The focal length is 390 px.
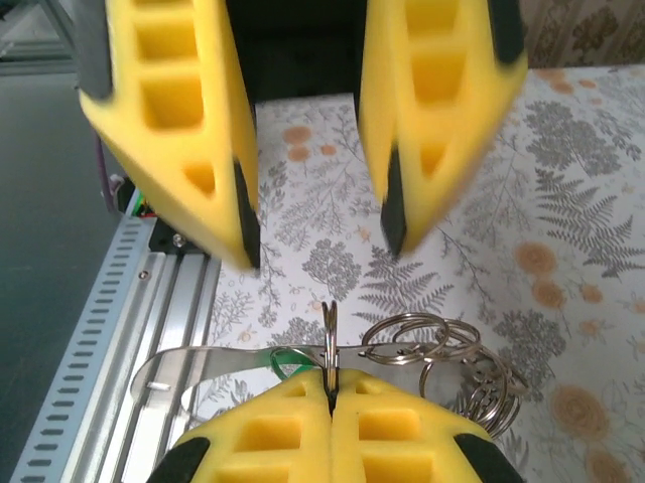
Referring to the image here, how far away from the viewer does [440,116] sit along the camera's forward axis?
7.0 cm

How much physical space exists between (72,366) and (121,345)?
1.74 inches

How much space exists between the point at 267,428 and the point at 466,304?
0.33 m

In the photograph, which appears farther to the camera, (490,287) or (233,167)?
(490,287)

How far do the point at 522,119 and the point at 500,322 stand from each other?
12.50 inches

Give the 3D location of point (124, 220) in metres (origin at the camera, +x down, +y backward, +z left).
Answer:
(-0.024, -0.458, 0.235)

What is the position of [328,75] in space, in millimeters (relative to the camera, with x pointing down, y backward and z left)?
(-54, -129, -1)

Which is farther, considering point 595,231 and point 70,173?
point 70,173

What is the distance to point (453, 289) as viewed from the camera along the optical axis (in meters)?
0.38

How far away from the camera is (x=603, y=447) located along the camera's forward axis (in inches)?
11.42

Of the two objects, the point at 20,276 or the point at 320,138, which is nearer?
the point at 20,276

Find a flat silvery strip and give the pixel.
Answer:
(202, 360)

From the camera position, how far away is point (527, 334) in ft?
1.14

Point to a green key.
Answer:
[290,358]

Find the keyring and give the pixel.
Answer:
(330, 320)

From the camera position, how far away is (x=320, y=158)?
0.51 m

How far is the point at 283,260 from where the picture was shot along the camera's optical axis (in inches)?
16.16

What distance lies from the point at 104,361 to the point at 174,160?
0.36 m

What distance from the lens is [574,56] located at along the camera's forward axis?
0.67m

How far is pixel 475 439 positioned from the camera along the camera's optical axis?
0.201 ft
